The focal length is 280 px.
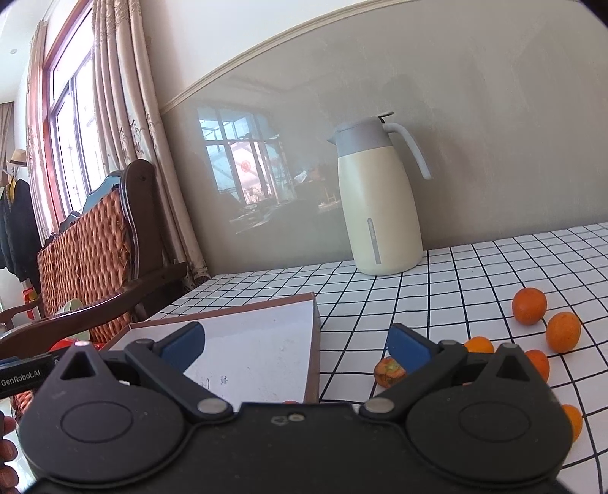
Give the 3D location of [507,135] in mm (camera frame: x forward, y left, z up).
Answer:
(408, -417, 243)

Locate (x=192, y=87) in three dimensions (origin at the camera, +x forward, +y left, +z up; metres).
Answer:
(0.674, 0.305, 0.493)

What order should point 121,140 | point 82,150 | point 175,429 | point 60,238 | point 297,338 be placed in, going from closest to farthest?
point 175,429
point 297,338
point 121,140
point 60,238
point 82,150

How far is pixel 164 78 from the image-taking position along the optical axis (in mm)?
718

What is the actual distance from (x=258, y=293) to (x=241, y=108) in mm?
458

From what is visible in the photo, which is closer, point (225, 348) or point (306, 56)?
point (225, 348)

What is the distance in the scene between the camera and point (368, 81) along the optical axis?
49.6cm

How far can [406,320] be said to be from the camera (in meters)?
0.329

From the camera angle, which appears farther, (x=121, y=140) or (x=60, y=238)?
(x=60, y=238)

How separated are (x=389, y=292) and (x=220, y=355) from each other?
262 millimetres

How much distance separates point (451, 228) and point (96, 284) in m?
1.054

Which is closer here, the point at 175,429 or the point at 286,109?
the point at 175,429

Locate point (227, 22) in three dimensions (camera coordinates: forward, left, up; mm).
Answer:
(574, 197, 661)

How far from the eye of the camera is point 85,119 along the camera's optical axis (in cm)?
117.2

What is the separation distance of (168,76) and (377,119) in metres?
0.719

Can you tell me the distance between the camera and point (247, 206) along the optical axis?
72.2 cm

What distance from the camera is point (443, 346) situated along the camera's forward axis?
85mm

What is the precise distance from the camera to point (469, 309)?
297 millimetres

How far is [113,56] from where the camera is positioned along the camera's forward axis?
0.657m

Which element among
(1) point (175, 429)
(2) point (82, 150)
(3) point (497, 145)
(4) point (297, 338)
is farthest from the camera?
(2) point (82, 150)

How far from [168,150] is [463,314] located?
83.6 centimetres

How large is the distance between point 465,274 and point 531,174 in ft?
0.945

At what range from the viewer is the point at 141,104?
0.703 metres
